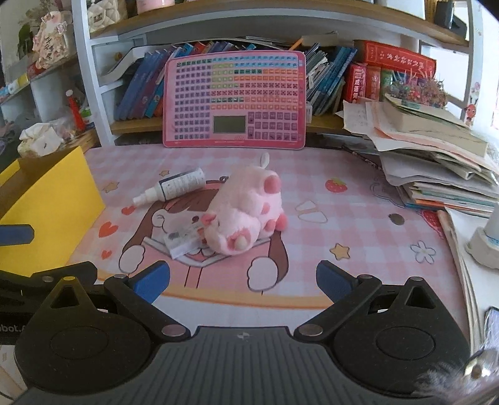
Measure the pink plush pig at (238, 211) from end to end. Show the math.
Actual size ≈ 9.5 cm
Edges: (204, 230), (280, 188)
Size in pixels = √((280 - 204)² + (230 - 188)²) = 87 px
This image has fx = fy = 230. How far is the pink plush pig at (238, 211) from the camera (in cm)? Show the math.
Distance from the camera = focal length × actual size / size in pixels = 230 × 9.5 / 87 = 25.1 cm
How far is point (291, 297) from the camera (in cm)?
22.0
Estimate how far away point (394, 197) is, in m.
0.329
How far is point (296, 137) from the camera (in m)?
0.456
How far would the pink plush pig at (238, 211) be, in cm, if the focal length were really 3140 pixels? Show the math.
Distance from the camera = focal length × actual size / size in pixels = 3140 × 9.5 / 87 = 342.9 cm
